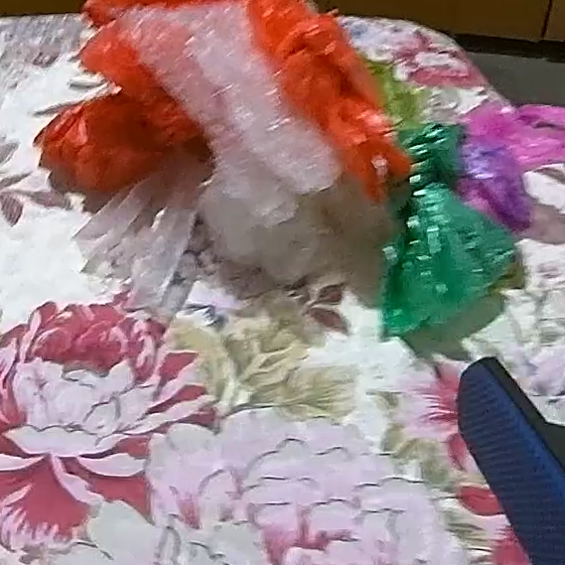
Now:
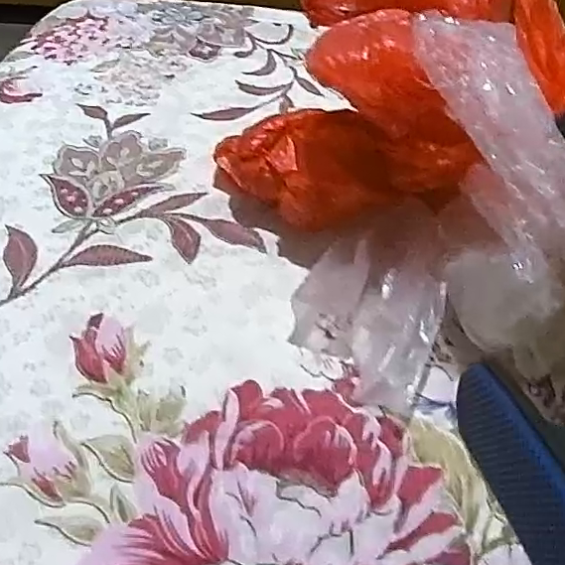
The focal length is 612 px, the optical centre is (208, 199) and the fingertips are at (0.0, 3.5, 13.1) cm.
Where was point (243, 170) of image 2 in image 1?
[49, 149]
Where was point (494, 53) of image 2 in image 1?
[219, 26]
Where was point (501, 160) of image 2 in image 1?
[214, 109]
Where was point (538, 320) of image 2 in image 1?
[268, 230]
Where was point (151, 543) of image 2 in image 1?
out of view
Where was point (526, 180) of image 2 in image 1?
[237, 121]
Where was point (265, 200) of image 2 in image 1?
[67, 169]
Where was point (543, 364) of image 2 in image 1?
[294, 270]
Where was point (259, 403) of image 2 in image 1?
[55, 316]
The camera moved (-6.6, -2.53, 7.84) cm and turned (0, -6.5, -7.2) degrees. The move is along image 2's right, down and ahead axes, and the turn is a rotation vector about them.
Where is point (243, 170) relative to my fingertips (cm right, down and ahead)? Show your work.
In image 1: (49, 149)
Lens distortion: small
Corrected for the turn = (49, 149) rotated by (0, 6.5, 7.2) degrees = (128, 135)
Disparity in x = 128 - 243 = -115 px
Pixels from centre = 128 - 208 = -80 px
Depth = (focal length * move right - pixels from centre * move ahead) / disparity = (612 * (-6.6) - (-80) * 7.84) / (-115) = (-4039.2 - (-627.2)) / (-115) = -3412 / (-115) = 29.7 cm
Right of the camera = (x - centre x) * depth / focal length = (243 - 208) * 29.7 / 612 = 1.7 cm
Down from the camera = (y - centre y) * depth / focal length = (170 - 199) * 29.7 / 612 = -1.4 cm
From the fingertips = (right, down, depth) - fingertips = (1.7, -1.4, 29.7) - (0.0, 3.5, 13.1) = (1.7, -4.9, 16.6) cm
Between the fingers? no
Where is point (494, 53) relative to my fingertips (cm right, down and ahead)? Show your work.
In image 1: (219, 26)
Lens distortion: too large to triangulate
Depth by eye ~ 21.0 cm
Right of the camera ~ 10.9 cm
Down from the camera ~ -5.6 cm
From the fingertips = (right, down, depth) - fingertips = (10.9, -5.6, 21.0) - (0.0, 3.5, 13.1) = (10.9, -9.1, 7.9) cm
Between the fingers? no
